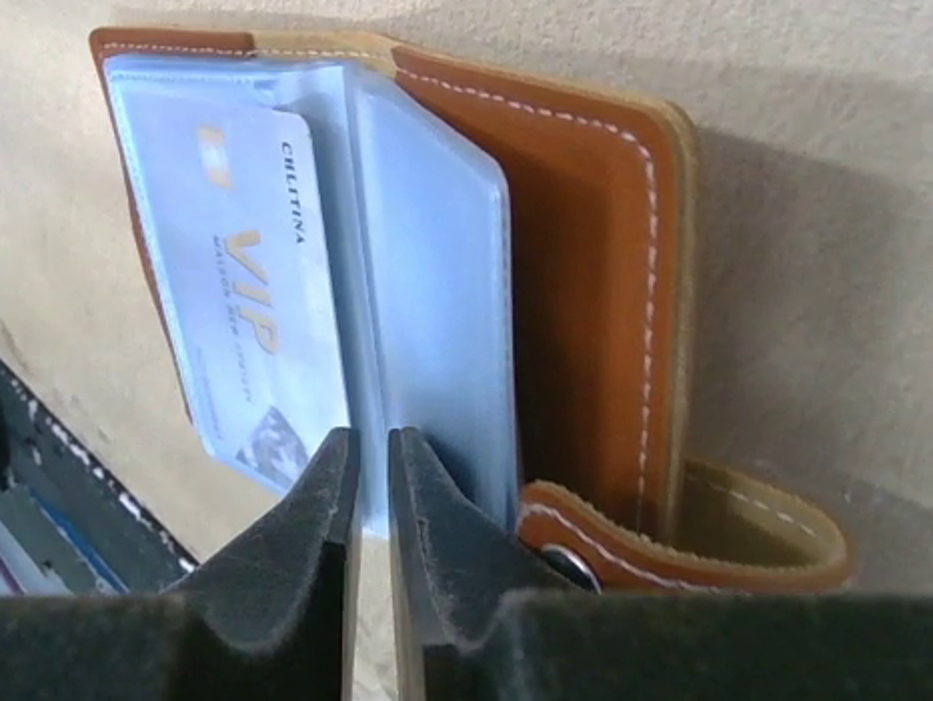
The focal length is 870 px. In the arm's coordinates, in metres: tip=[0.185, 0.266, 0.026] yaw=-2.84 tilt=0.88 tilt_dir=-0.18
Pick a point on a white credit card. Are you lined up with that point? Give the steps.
White credit card: pixel (215, 157)
Going straight down, the gripper lands at: (446, 401)
Error right in the image ≈ -0.044 m
Error up in the image ≈ 0.039 m
Image right, in the arm's axes = (cos(yaw), sin(yaw)) = (cos(-2.84), sin(-2.84)) = (-0.955, -0.297)
Image up, in the arm's axes = (-sin(yaw), cos(yaw)) = (0.297, -0.955)
Move = error right * image right + error up * image up = -0.044 * (-0.955, -0.297) + 0.039 * (0.297, -0.955) = (0.054, -0.024) m
Target = tip + move = (0.185, 0.266) + (0.054, -0.024) = (0.239, 0.242) m
Length of the move = sqrt(0.054^2 + (-0.024)^2) = 0.059 m
Lined up (within 0.02 m)? 0.059 >= 0.02, so no
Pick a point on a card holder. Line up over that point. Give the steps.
Card holder: pixel (663, 519)
Going straight down, the gripper lands at: (446, 401)
Error right in the image ≈ 0.054 m
Error up in the image ≈ 0.018 m (measured parallel to the ground, though from here the point appears below the landing spot)
Image right, in the arm's axes = (cos(yaw), sin(yaw)) = (cos(-2.84), sin(-2.84)) = (-0.955, -0.297)
Image up, in the arm's axes = (-sin(yaw), cos(yaw)) = (0.297, -0.955)
Move = error right * image right + error up * image up = 0.054 * (-0.955, -0.297) + 0.018 * (0.297, -0.955) = (-0.046, -0.033) m
Target = tip + move = (0.185, 0.266) + (-0.046, -0.033) = (0.139, 0.233) m
Length of the move = sqrt((-0.046)^2 + (-0.033)^2) = 0.057 m
Already lined up (within 0.02 m)? 0.057 >= 0.02, so no
